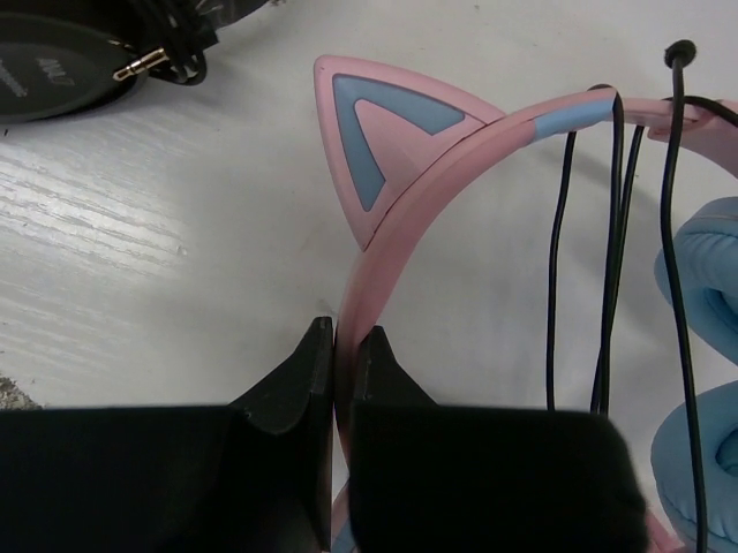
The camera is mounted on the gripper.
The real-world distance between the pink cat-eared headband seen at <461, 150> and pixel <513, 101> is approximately 105 millimetres.
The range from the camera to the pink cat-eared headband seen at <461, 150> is 117 millimetres.
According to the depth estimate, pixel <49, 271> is 151 millimetres from the camera.
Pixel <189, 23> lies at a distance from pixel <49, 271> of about 95 millimetres.
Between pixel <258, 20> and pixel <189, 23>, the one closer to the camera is pixel <189, 23>.
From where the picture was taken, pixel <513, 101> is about 202 millimetres away.
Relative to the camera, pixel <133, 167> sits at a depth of 156 millimetres.
